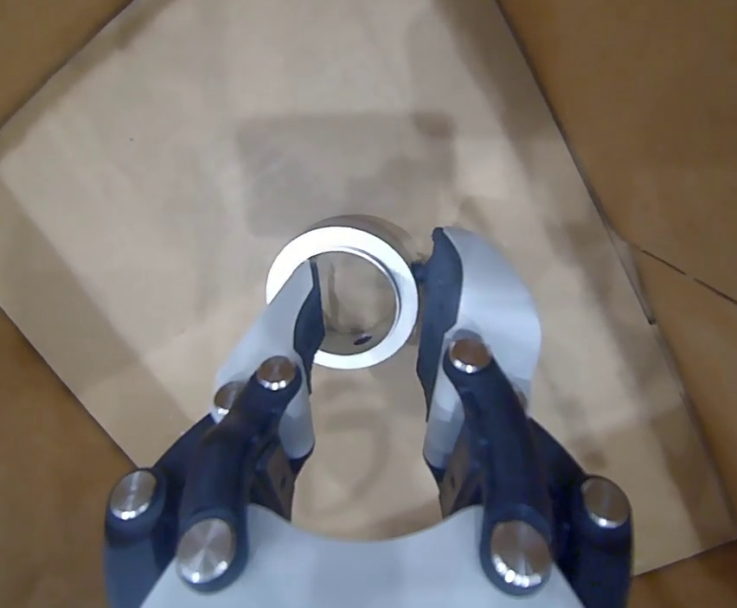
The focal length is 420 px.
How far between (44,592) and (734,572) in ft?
0.858

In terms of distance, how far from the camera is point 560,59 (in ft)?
0.296

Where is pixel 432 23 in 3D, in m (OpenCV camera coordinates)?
(0.018, -0.081, 0.110)

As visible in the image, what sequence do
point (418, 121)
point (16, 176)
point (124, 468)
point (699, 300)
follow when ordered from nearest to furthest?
point (699, 300) < point (418, 121) < point (16, 176) < point (124, 468)

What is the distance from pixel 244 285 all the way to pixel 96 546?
12.1 centimetres

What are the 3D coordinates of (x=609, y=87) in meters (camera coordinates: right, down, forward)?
(0.049, -0.044, 0.078)

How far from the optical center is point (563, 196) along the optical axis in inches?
4.94

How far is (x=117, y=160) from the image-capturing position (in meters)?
0.137

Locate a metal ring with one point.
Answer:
(406, 303)

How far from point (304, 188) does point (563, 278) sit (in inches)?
3.59

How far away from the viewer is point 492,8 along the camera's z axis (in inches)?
4.20

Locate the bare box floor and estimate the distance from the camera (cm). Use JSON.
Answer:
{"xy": [187, 172], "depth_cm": 13.6}

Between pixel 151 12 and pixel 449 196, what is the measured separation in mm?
108

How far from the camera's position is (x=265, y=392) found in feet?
0.272

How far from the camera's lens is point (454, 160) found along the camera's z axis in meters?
0.124

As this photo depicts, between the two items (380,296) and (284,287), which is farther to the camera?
(380,296)

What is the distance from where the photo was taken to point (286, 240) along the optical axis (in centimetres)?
14.0

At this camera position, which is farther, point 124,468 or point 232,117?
point 124,468

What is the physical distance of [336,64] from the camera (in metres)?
0.117
